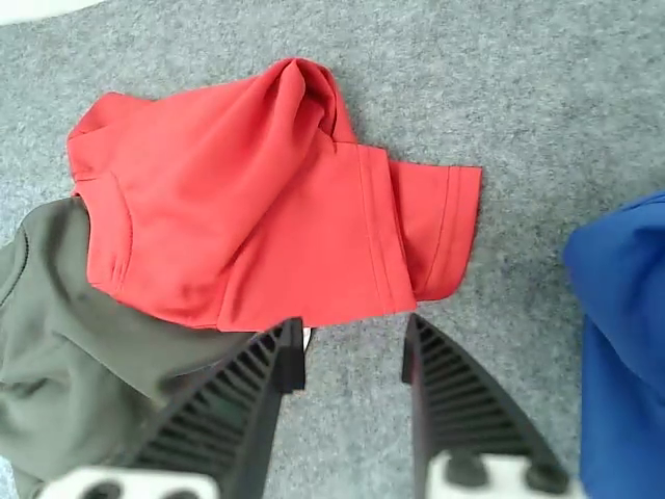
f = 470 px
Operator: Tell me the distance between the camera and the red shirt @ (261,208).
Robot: Maybe 23.9 cm.
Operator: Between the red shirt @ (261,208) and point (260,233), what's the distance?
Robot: Approximately 1.6 cm.
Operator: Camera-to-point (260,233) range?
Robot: Roughly 24.8 cm.
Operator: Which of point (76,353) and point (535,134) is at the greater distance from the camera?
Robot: Point (535,134) is the more distant one.
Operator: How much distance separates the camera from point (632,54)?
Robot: About 26.6 cm from the camera.
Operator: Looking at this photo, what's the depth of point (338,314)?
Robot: Around 24.7 cm.
